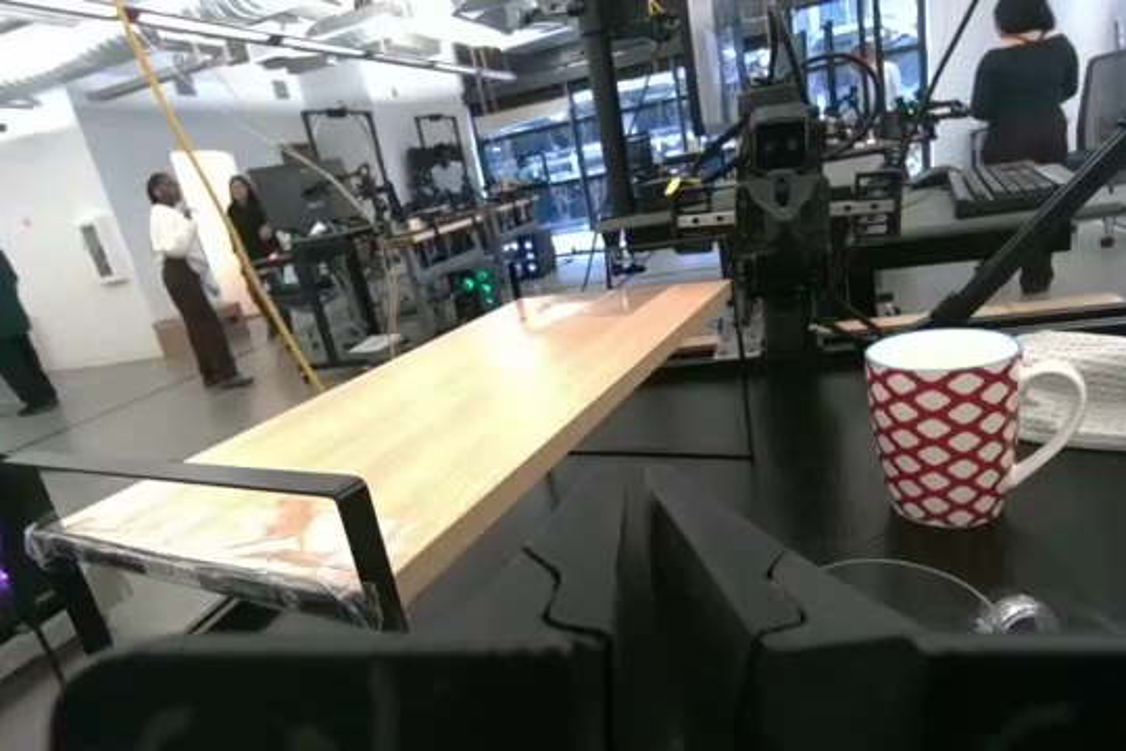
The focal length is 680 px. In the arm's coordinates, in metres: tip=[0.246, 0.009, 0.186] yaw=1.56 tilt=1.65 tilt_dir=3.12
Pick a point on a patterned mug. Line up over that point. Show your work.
Patterned mug: pixel (949, 376)
Where the gripper would land: below the picture
Offset right in the picture ≈ 0.189 m
Offset up in the picture ≈ 0.264 m
Picture right, in the arm's axes = (cos(yaw), sin(yaw)) = (cos(1.56), sin(1.56)) = (0.011, 1.000)
Picture up, in the arm's axes = (-sin(yaw), cos(yaw)) = (-1.000, 0.011)
Move = offset right · picture right + offset up · picture up = 0.189 · (0.011, 1.000) + 0.264 · (-1.000, 0.011) = (-0.262, 0.192) m
Target = tip + move = (0.246, 0.009) + (-0.262, 0.192) = (-0.016, 0.201) m
Length of the move = √((-0.262)² + 0.192²) = 0.325 m
Lined up to begin with (within 0.02 m)? 0.325 ≥ 0.02, so no
